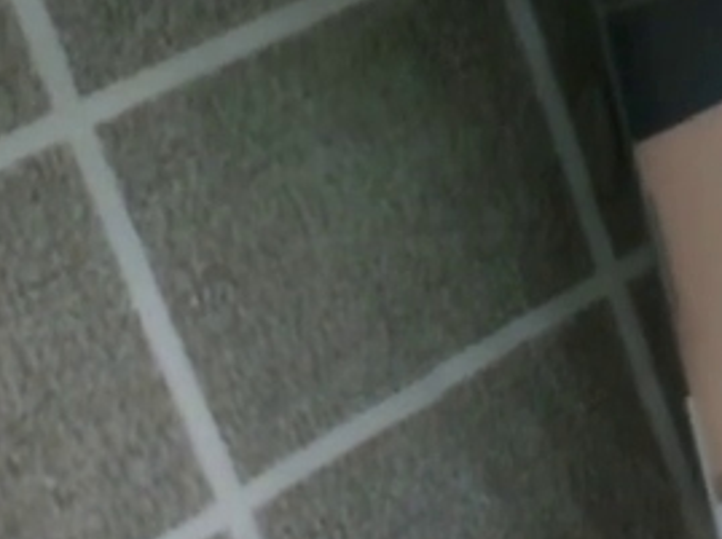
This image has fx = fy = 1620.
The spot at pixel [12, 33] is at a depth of 5.2 inches.
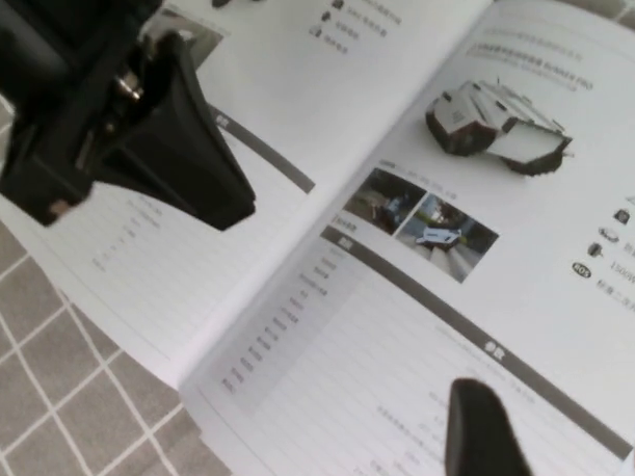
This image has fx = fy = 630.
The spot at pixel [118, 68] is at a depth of 7.9 inches.
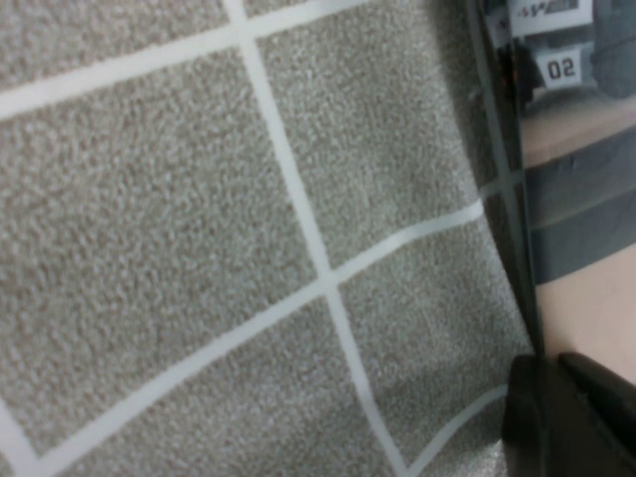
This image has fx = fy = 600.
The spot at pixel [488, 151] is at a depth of 4.5 inches.
